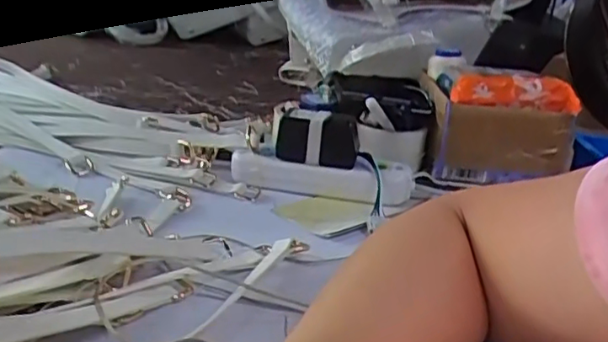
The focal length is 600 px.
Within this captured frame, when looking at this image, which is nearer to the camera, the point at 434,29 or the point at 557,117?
the point at 557,117

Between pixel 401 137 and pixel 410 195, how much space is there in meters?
0.088

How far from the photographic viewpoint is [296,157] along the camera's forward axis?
22.23 inches

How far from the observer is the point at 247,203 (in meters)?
0.546

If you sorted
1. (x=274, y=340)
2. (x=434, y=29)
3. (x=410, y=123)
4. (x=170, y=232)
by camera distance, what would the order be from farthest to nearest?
(x=434, y=29), (x=410, y=123), (x=170, y=232), (x=274, y=340)

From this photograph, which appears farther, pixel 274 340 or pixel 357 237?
pixel 357 237

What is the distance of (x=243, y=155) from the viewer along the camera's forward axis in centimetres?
57.8

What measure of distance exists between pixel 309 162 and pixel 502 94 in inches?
8.52

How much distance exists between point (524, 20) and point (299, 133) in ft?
1.539

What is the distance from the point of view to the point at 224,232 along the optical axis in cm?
47.5

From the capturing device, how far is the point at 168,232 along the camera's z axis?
1.556 feet

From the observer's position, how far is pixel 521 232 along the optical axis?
1.116 ft

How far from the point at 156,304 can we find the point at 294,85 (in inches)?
27.25

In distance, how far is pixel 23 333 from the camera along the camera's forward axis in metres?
0.288

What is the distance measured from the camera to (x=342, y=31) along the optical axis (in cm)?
79.5

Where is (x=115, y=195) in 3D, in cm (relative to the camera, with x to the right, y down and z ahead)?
(-16.6, 2.1, 53.0)

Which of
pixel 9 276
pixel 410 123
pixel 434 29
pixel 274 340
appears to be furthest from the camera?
pixel 434 29

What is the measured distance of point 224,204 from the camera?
1.764ft

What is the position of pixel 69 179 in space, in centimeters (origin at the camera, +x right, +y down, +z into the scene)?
(-22.7, 0.8, 58.0)

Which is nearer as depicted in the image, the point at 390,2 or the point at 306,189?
the point at 306,189

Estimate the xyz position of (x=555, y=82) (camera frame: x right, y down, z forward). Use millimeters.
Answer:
(257, -91, 612)

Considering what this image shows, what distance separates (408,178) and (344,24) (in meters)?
0.314

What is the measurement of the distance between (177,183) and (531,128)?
0.360 meters
